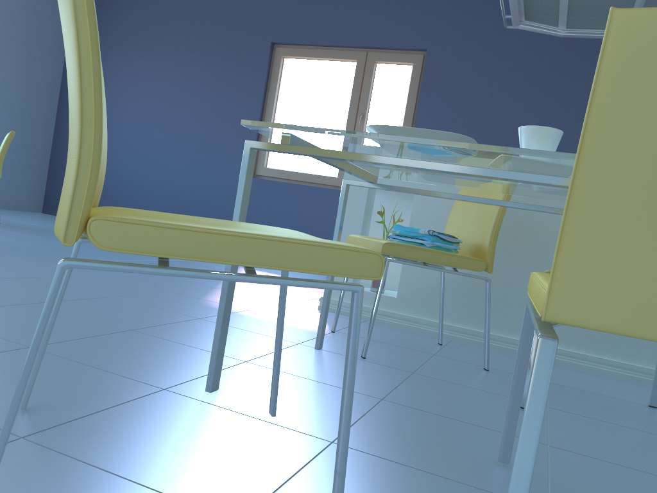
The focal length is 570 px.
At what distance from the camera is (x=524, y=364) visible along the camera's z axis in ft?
3.53

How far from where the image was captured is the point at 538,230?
234 cm

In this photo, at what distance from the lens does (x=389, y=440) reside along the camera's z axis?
1.13 meters

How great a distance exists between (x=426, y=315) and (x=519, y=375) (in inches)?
56.0

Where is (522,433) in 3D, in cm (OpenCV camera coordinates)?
(24, 23, 69)

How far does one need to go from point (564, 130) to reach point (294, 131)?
3.77m

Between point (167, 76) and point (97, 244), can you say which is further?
point (167, 76)

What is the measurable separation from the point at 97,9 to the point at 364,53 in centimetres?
305

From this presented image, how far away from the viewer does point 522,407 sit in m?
1.53

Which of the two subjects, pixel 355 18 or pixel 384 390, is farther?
pixel 355 18

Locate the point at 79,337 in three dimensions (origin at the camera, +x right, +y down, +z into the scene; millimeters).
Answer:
(-659, 241, 1509)

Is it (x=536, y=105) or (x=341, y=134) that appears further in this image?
(x=536, y=105)

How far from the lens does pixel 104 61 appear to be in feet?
19.6

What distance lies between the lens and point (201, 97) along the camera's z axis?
5531 mm

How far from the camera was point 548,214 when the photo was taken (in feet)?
7.64

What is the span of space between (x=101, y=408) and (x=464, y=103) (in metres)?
4.16

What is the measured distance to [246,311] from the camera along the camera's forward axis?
230 centimetres

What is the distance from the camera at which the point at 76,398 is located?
108 cm

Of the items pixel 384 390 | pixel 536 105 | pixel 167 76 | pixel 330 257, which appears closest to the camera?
pixel 330 257

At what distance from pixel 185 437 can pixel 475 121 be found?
13.5ft

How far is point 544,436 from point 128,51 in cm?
575

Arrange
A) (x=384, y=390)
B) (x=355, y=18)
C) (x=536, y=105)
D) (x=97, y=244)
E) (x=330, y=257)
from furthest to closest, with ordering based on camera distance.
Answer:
(x=355, y=18), (x=536, y=105), (x=384, y=390), (x=330, y=257), (x=97, y=244)

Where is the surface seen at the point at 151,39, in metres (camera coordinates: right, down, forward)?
(-1.80, -2.09, 5.76)
